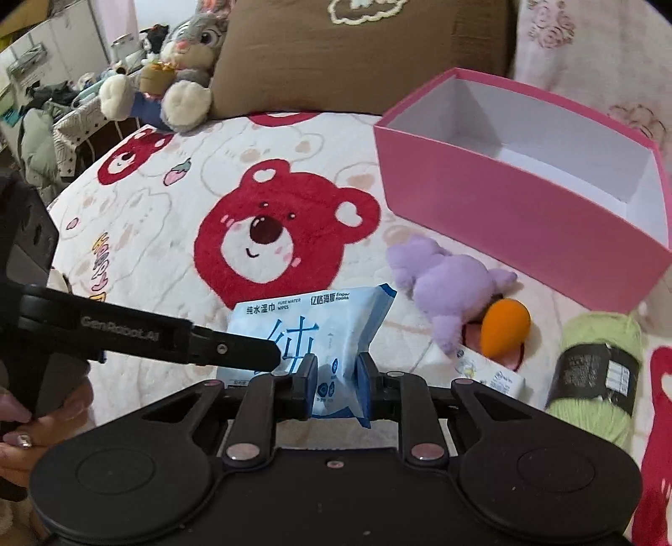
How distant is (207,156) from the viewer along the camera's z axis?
514mm

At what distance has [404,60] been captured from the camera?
347 mm

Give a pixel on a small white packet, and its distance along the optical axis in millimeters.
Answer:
(492, 374), 203 millimeters

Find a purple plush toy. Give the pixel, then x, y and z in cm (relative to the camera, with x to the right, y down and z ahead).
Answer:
(450,286), at (9.1, -0.4, 23.5)

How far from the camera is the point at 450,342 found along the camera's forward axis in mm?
215

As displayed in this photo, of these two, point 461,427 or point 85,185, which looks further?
point 85,185

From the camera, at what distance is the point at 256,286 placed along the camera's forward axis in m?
0.315

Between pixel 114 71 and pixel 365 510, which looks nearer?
pixel 365 510

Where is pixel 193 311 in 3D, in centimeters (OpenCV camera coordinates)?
(-14.9, 2.1, 30.8)

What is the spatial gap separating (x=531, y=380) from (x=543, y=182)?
0.152 metres

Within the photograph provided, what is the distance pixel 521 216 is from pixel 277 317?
0.662 ft

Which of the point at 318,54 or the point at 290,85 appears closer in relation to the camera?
the point at 318,54

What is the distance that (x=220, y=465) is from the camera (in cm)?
5.3

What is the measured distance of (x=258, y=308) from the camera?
20.4 cm

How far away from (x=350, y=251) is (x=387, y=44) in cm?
32.0

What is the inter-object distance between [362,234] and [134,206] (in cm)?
42.9

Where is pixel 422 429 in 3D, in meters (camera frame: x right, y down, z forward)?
(0.020, 0.031, 0.064)

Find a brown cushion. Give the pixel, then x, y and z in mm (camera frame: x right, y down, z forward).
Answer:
[357, 55], at (35, -360, 379)

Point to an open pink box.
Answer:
(504, 210)

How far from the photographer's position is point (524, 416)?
0.065 m

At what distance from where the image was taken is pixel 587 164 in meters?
0.275
